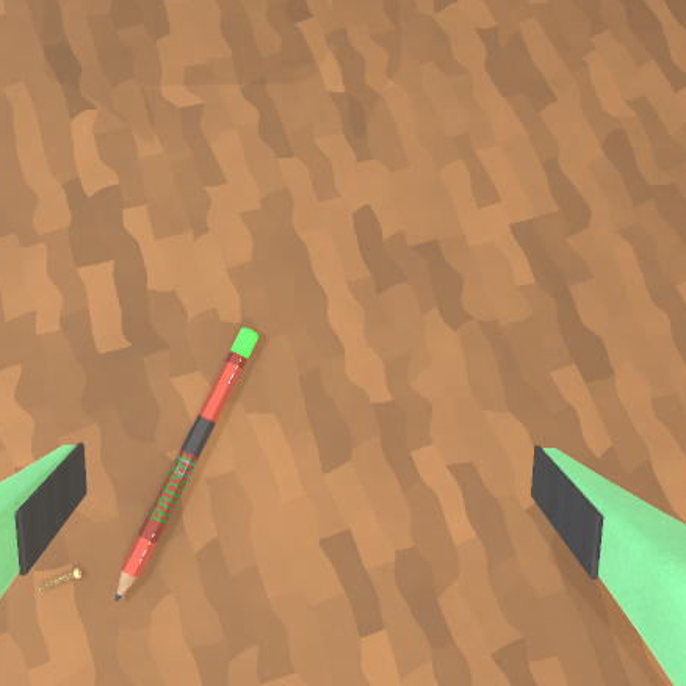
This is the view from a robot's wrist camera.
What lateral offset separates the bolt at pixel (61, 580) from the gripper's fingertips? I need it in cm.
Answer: 12.0 cm left
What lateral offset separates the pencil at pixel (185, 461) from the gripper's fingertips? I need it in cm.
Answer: 6.3 cm left
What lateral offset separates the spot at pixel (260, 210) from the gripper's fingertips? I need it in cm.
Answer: 2.9 cm left
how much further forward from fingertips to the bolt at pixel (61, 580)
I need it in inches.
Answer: 5.9 in
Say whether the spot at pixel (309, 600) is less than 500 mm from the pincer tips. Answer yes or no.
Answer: Yes
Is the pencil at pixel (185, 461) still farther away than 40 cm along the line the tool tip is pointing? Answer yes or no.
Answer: No
